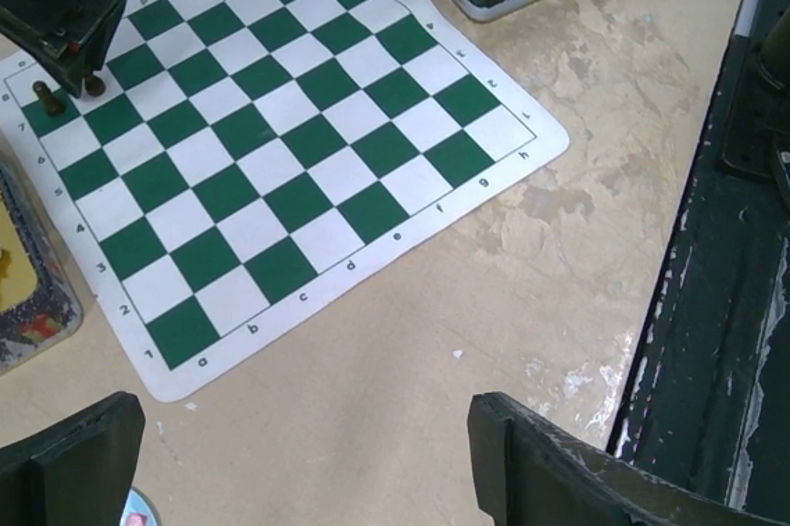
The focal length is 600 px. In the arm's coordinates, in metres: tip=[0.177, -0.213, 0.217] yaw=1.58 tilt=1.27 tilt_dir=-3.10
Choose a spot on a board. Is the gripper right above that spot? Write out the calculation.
Board: at (303, 126)
Where the gripper would land: (359, 506)
Offset right in the picture ≈ -0.039 m
Offset up in the picture ≈ 0.264 m
Picture right, in the arm's axes = (cos(yaw), sin(yaw)) = (cos(1.58), sin(1.58)) = (-0.009, 1.000)
Picture up, in the arm's axes = (-sin(yaw), cos(yaw)) = (-1.000, -0.009)
Move = offset right × picture right + offset up × picture up = -0.039 × (-0.009, 1.000) + 0.264 × (-1.000, -0.009) = (-0.264, -0.041) m
New position = tip + move = (0.177, -0.213) + (-0.264, -0.041) = (-0.087, -0.254) m
Length of the move = √((-0.264)² + (-0.041)²) = 0.267 m
Lined up (within 0.02 m)? 0.267 ≥ 0.02, so no
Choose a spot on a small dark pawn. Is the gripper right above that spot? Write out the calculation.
Small dark pawn: at (54, 106)
Where the gripper would land: (359, 506)
Offset right in the picture ≈ -0.228 m
Offset up in the picture ≈ 0.288 m
Picture right, in the arm's axes = (cos(yaw), sin(yaw)) = (cos(1.58), sin(1.58)) = (-0.009, 1.000)
Picture up, in the arm's axes = (-sin(yaw), cos(yaw)) = (-1.000, -0.009)
Move = offset right × picture right + offset up × picture up = -0.228 × (-0.009, 1.000) + 0.288 × (-1.000, -0.009) = (-0.286, -0.231) m
New position = tip + move = (0.177, -0.213) + (-0.286, -0.231) = (-0.109, -0.444) m
Length of the move = √((-0.286)² + (-0.231)²) = 0.368 m
Lined up (within 0.02 m)? 0.368 ≥ 0.02, so no
